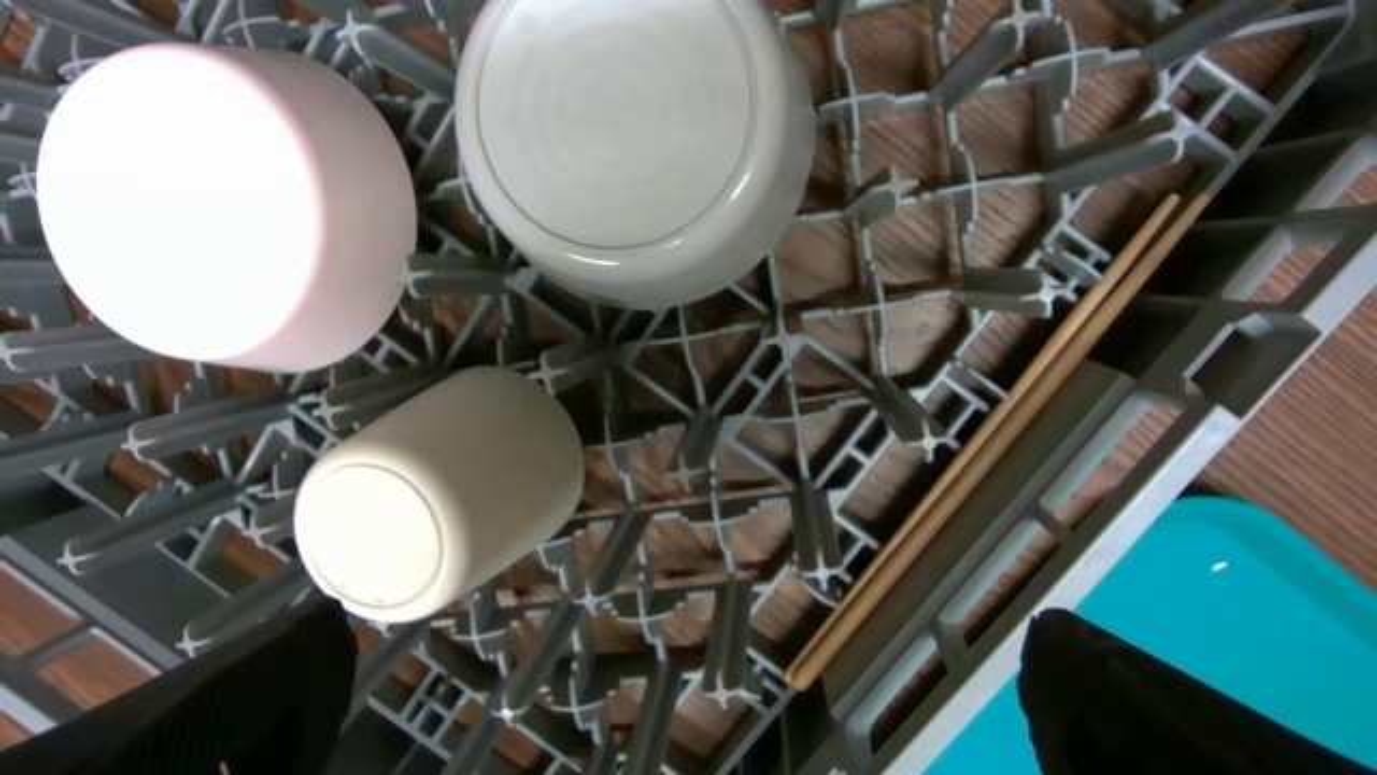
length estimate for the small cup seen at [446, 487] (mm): 104
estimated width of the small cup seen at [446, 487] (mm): 60
